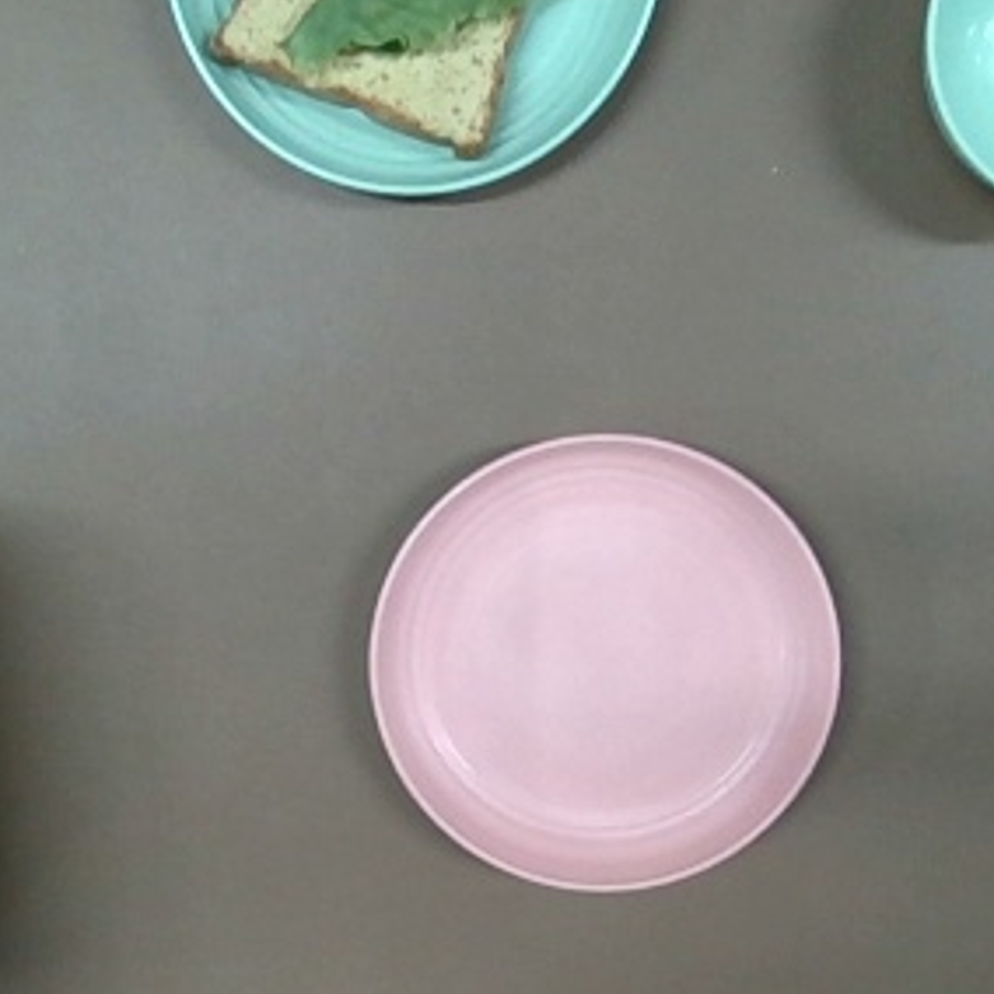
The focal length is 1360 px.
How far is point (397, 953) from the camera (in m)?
0.63
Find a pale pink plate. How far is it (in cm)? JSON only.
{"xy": [607, 663], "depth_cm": 59.8}
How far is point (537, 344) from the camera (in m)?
0.58
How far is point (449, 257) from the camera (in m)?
0.57
